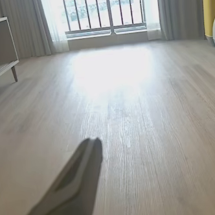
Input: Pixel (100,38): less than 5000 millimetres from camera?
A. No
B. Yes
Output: B
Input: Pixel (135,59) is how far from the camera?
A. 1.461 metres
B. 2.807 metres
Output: B
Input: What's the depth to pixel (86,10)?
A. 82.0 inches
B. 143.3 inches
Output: B
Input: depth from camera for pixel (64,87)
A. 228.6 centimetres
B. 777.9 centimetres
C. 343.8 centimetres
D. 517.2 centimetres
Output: A
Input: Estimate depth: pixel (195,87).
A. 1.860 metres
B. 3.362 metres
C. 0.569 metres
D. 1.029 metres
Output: A
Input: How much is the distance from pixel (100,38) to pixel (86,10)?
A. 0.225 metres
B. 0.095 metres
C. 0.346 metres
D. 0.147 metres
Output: C
